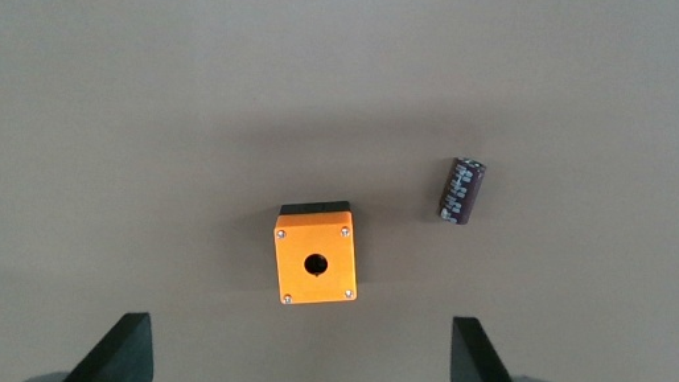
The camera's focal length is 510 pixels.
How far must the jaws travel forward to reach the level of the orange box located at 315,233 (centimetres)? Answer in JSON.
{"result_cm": 29.9}

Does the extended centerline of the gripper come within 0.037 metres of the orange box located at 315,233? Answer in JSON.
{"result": false}

